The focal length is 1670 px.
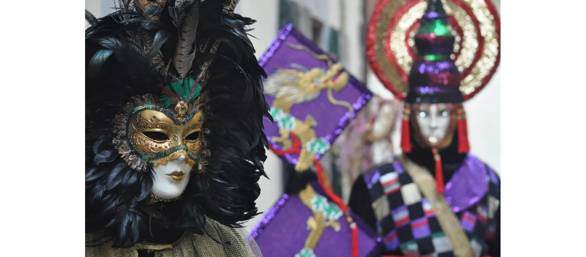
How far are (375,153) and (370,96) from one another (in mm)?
541

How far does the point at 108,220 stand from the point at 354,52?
2583 mm

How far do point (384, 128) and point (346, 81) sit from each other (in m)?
0.61

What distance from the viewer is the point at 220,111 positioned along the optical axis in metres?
3.40

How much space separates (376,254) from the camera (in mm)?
4887

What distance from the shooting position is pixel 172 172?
10.6 feet

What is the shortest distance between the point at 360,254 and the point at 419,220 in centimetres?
38

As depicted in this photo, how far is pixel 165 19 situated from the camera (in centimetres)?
322

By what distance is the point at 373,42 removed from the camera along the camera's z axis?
5.49 meters

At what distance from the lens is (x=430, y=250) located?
16.8ft

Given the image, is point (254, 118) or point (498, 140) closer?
point (254, 118)

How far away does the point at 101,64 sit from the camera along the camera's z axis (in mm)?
3115

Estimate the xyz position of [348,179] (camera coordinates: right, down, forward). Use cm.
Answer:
(19, 17, 557)

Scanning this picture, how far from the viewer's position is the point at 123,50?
3156 millimetres

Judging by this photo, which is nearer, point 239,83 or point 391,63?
point 239,83

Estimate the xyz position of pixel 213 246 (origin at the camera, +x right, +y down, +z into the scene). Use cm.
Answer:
(-17, 25, 349)

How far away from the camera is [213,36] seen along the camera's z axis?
3.29 meters

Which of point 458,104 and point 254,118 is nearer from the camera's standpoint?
point 254,118

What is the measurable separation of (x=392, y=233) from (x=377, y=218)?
75mm

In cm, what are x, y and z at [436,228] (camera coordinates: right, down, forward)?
(44, 31, 515)
